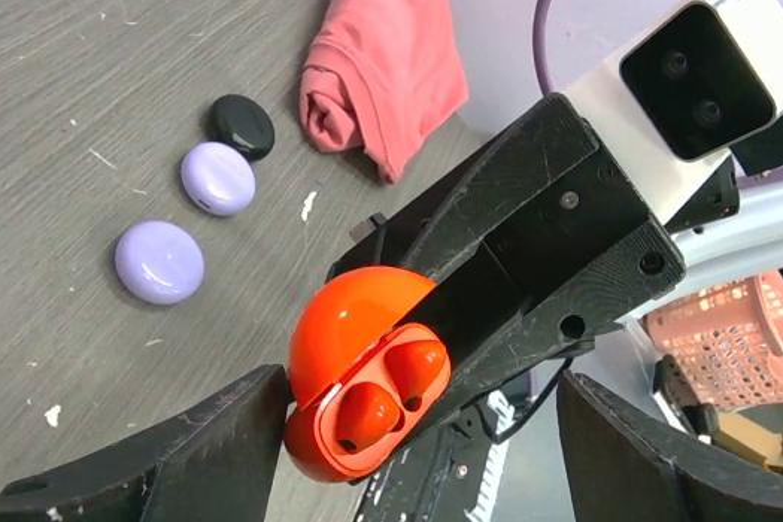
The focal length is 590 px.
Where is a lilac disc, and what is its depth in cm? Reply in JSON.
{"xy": [161, 267], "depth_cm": 32.9}
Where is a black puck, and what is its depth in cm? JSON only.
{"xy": [240, 123], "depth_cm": 40.4}
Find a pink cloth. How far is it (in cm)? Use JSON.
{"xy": [384, 76], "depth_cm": 50.0}
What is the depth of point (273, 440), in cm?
13.3
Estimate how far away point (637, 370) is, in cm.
82.7
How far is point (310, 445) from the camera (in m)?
0.129
